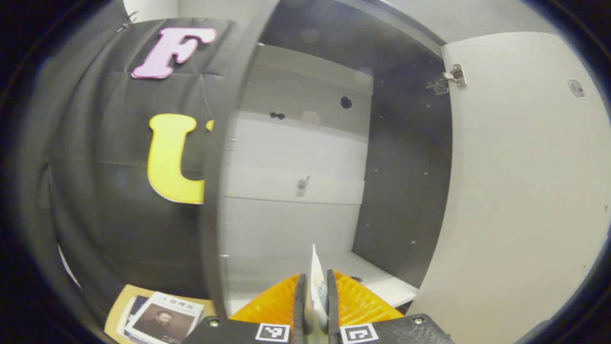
The point at 246,320 lies at a distance from the cabinet located at 298,154 of about four hundred forty-nine millimetres.
The distance from the camera to the cabinet located at 298,154 comes out to four hundred ninety-nine millimetres.
The bottom shelf located at 381,280 has a depth from the camera of three hundred sixty-eight millimetres.
In this image, the depth of the point at 467,140 is roughly two hundred sixty-one millimetres.
From the viewpoint of this photo, the point at 439,132 is three hundred twenty-nine millimetres away.
